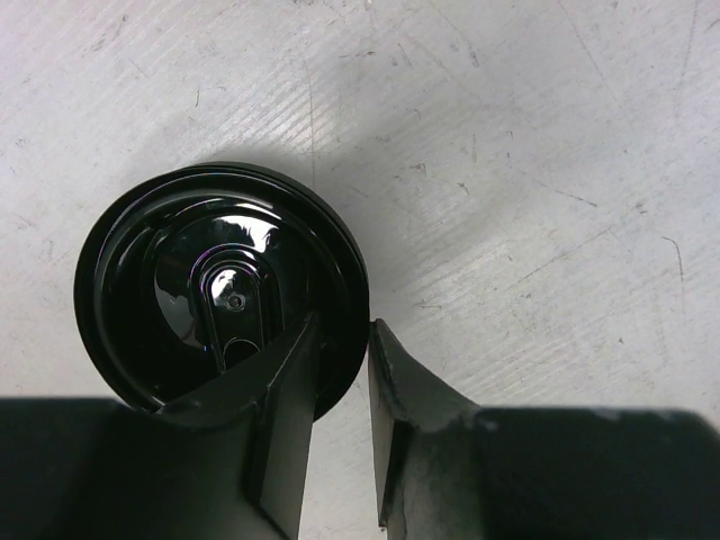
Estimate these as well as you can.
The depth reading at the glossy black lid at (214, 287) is 0.148 meters.
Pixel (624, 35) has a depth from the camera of 0.137 meters.
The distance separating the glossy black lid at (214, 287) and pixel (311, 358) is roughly 0.047 meters.
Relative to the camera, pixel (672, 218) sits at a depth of 0.157 meters.
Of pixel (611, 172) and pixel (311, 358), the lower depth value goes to pixel (311, 358).
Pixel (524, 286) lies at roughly 0.167 meters from the camera.
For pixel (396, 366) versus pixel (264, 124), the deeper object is pixel (264, 124).
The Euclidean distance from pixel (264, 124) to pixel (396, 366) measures 0.096 meters.
